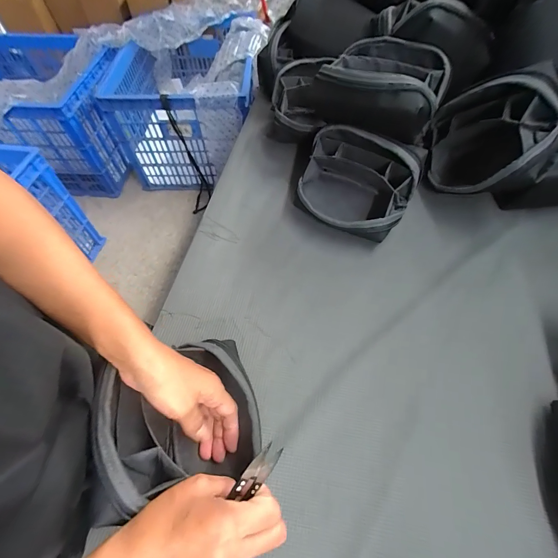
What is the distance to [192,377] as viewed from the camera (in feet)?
0.90

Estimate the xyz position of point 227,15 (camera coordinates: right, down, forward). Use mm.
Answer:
(-350, -1802, 2100)

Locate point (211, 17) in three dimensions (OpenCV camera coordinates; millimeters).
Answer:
(-465, -1804, 2112)

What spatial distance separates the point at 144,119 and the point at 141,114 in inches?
1.11

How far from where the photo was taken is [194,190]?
180.6 centimetres

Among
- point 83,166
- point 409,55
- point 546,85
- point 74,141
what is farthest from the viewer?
point 83,166

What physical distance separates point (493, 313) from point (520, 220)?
0.19 metres

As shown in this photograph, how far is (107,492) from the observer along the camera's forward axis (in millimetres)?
229

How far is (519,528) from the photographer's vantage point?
0.30 meters

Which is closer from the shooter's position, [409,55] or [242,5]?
[409,55]

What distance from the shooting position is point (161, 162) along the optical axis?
1725 millimetres

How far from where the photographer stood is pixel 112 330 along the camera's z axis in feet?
0.84

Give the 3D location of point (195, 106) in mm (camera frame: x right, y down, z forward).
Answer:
(-386, -802, 1423)

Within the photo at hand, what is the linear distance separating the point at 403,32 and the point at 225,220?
1.257 feet

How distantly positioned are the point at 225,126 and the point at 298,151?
1001 mm

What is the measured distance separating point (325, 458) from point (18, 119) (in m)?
1.93

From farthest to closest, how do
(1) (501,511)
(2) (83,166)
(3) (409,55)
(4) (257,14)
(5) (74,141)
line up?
1. (4) (257,14)
2. (2) (83,166)
3. (5) (74,141)
4. (3) (409,55)
5. (1) (501,511)

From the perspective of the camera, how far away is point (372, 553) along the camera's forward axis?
291mm

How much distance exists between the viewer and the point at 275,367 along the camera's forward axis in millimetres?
384

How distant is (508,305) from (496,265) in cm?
6.8

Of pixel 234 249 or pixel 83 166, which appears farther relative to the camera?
pixel 83 166

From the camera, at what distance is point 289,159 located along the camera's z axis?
605mm

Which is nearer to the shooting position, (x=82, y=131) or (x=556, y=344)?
(x=556, y=344)
